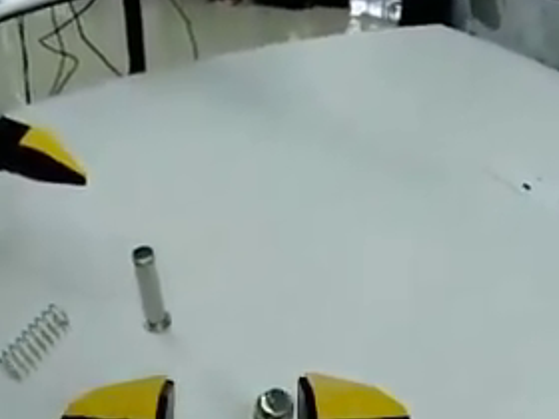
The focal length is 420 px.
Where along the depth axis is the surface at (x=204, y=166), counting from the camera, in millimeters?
The camera is 383 mm from the surface at (x=204, y=166).
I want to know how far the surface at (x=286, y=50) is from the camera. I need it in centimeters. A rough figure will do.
I'd estimate 69 cm.
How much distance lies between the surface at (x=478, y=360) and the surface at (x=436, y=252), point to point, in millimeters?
Just about 97 mm.
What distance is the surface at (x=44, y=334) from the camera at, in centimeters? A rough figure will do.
Close to 22 cm.
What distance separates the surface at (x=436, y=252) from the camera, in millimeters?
305 mm, roughly.
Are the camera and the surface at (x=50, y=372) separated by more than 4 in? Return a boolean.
True
